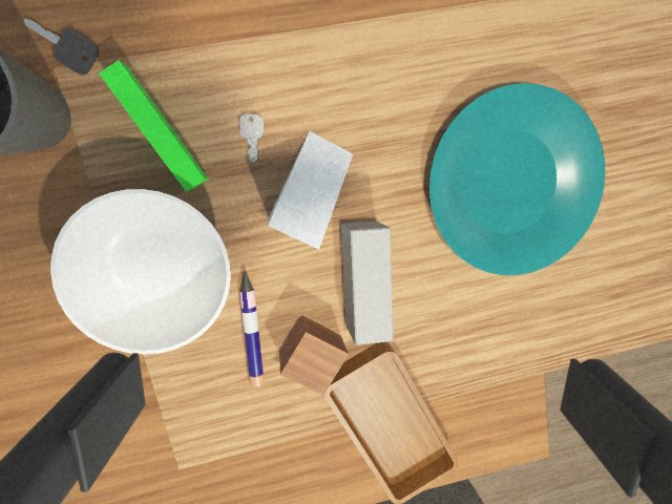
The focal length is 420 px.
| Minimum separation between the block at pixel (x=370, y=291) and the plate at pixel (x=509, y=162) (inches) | 1.8 inches |
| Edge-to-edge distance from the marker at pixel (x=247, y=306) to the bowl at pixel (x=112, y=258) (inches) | 0.8 inches |
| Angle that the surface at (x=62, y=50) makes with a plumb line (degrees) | 90° |
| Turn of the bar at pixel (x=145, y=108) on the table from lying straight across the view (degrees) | 57° |
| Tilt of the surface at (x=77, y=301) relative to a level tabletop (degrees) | 68° |
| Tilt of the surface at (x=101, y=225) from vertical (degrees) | 39° |
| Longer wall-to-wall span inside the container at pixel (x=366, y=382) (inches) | 5.5 inches |
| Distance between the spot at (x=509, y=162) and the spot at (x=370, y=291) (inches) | 7.1 inches |
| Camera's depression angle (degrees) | 76° |
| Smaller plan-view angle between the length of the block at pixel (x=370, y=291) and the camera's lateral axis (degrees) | 87° |
